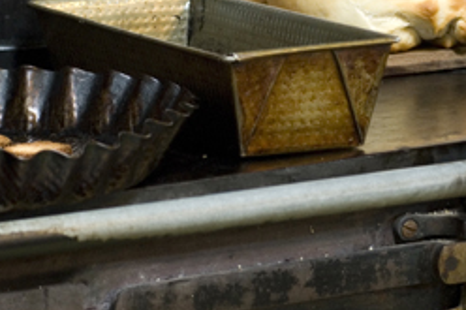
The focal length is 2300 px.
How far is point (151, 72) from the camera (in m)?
1.549
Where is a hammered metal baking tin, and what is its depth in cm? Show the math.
Position in the image: (230, 64)
Endpoints: (31, 4), (372, 102)
Span in the image = √((372 − 31)² + (102 − 4)²) = 355 px
Actual span ≈ 23.7 cm
Distance from the camera = focal length × actual span ÷ span in the image = 2300 × 23.7 ÷ 355 = 153.5 cm
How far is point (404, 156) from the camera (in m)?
1.550
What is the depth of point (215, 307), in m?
1.498
